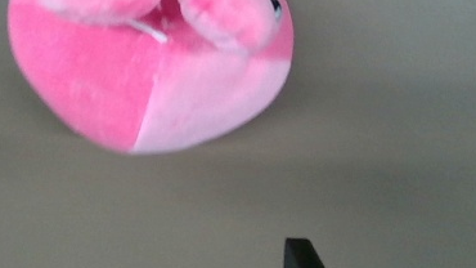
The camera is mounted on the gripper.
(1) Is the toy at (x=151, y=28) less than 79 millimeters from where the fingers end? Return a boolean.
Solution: false
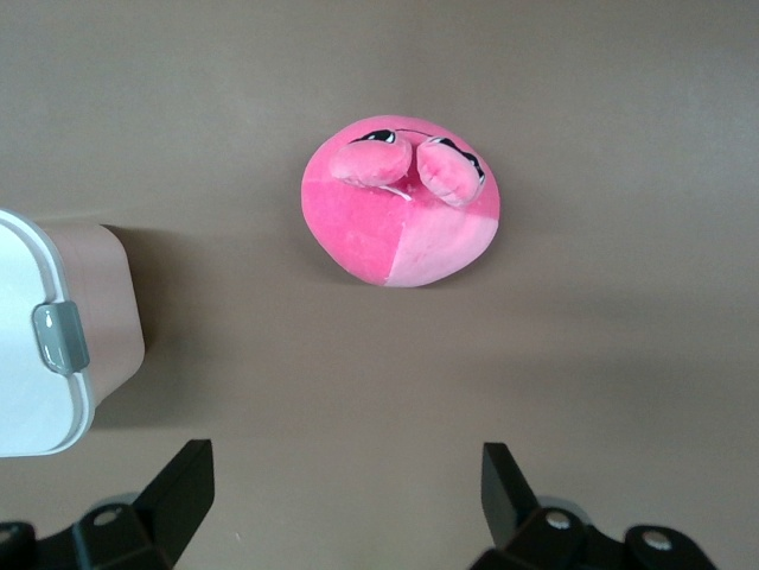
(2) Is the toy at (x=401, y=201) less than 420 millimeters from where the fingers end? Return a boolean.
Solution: true
